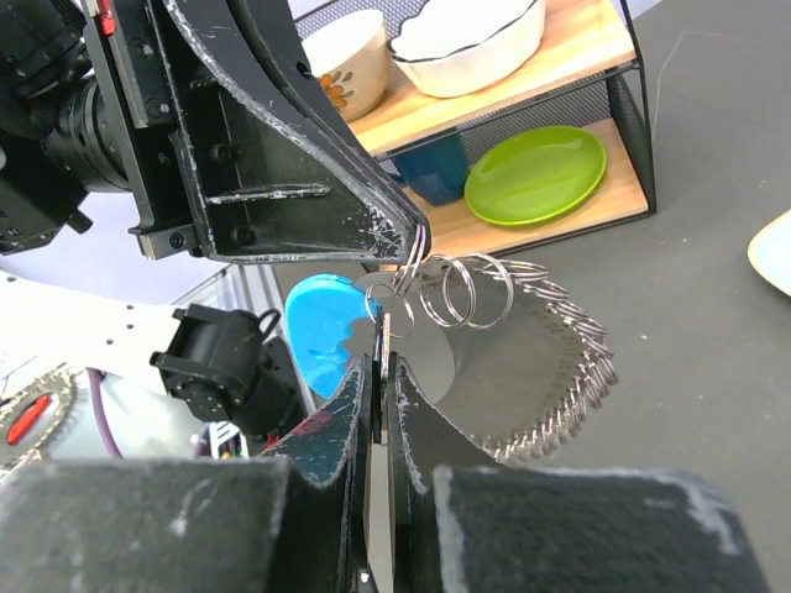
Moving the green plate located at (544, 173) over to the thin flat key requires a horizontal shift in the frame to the left.
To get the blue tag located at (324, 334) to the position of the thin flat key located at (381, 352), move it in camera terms 2 cm right, 0 cm down and 4 cm back.
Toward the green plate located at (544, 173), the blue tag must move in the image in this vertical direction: up.
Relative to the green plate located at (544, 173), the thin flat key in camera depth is closer.
